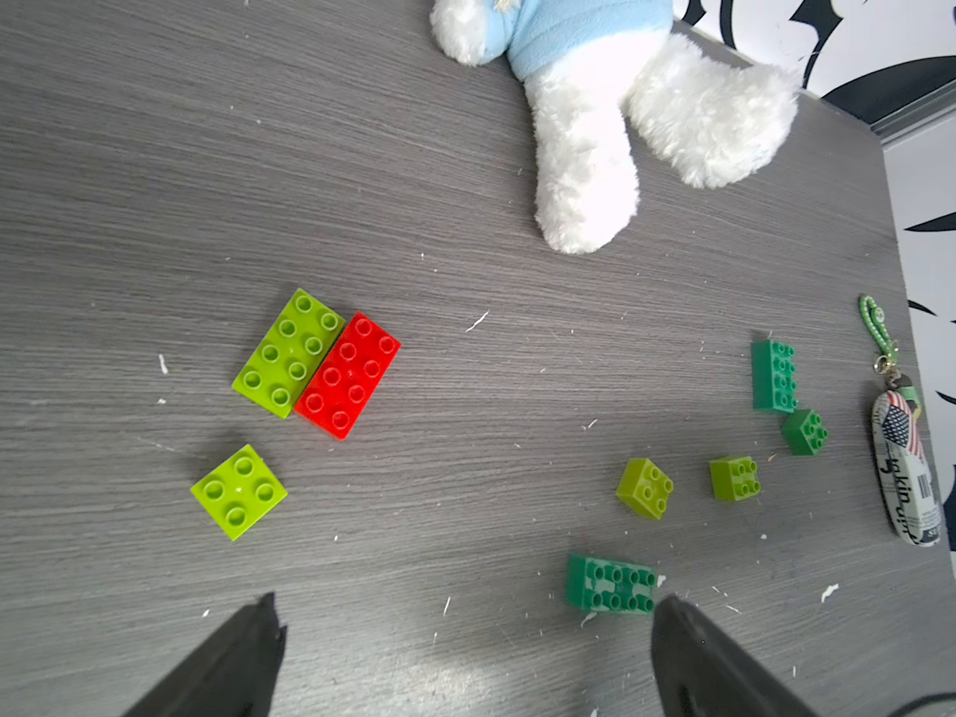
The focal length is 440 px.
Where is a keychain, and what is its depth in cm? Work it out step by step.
Pixel: (910, 498)
Edge pixels: (872, 425), (919, 416)
Size in pixels = √((919 - 872)² + (425 - 416)²) = 48 px
True size ≈ 5.5 cm
Depth = focal length · true size / size in pixels = 440 · 5.5 / 48 = 50.4 cm
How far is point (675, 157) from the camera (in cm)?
32.1
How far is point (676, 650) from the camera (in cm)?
8.2
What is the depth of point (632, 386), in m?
0.36
